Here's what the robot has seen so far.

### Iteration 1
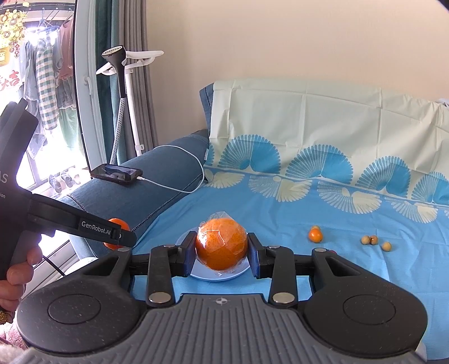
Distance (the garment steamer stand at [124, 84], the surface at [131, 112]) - 15.3 centimeters

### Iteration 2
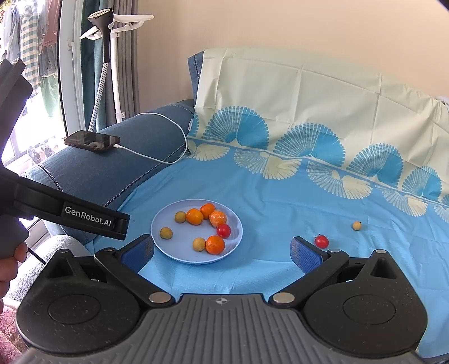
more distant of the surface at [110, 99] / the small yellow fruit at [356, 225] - the surface at [110, 99]
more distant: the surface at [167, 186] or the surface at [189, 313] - the surface at [167, 186]
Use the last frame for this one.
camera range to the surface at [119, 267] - 7.2 centimeters
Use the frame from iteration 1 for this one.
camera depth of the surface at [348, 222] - 56.5 centimeters
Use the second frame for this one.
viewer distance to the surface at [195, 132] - 81.0 centimeters
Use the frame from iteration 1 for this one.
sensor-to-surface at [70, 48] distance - 100.7 centimeters
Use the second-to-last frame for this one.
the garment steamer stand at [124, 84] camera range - 82.5 centimeters
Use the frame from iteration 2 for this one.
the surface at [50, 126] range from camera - 171.0 centimeters
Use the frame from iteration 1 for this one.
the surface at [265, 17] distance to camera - 71.5 centimeters
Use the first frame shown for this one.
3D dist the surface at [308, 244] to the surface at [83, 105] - 132.9 centimeters
